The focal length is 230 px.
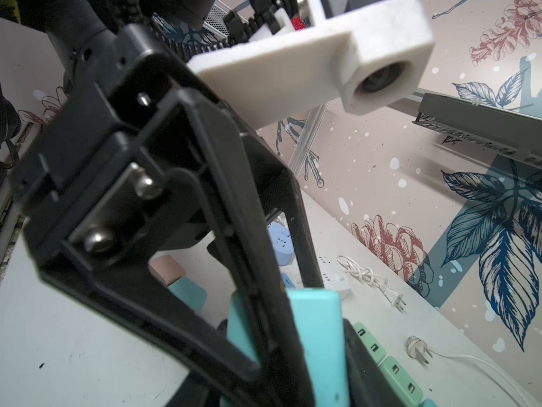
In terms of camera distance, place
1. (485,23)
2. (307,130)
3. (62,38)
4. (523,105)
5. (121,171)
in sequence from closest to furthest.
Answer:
1. (121,171)
2. (62,38)
3. (523,105)
4. (485,23)
5. (307,130)

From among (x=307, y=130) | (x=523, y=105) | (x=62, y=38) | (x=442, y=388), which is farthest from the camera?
(x=307, y=130)

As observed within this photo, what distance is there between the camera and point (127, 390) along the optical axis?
0.21m

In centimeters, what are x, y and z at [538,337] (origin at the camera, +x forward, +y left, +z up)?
(41.7, -52.5, -24.6)

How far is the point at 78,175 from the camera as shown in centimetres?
6.5

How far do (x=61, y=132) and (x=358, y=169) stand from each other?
0.77 metres

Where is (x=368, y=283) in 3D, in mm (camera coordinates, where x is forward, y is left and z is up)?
(497, -219, -165)

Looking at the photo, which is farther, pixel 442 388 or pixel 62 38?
pixel 442 388

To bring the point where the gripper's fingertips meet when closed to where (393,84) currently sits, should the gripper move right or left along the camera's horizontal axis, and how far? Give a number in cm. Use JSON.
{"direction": "right", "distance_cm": 4.9}

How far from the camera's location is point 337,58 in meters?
0.09

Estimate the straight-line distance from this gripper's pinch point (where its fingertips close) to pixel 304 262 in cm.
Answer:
3.3

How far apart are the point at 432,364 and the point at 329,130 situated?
70.2 cm

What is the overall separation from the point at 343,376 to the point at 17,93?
73.0 centimetres

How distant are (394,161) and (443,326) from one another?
0.41 metres

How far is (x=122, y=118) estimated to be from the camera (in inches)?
2.64

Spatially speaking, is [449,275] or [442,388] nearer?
[442,388]

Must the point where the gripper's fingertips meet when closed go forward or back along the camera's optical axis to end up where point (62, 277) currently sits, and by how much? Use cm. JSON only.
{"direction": "back", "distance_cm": 3.0}

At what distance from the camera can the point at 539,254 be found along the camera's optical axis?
0.42 meters

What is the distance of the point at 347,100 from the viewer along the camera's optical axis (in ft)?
0.33

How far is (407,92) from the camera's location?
102mm

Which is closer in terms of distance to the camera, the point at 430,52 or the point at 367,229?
the point at 430,52

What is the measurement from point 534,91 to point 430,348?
54.1cm

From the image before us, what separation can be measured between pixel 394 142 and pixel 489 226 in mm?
305

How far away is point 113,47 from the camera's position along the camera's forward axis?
64 mm

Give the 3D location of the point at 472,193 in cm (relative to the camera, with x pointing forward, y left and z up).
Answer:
(51.3, -48.1, 2.2)

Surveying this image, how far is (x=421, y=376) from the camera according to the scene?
13.25 inches

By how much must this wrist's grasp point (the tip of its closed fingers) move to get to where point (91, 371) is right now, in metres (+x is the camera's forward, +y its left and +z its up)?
(0.114, 0.159, -0.086)
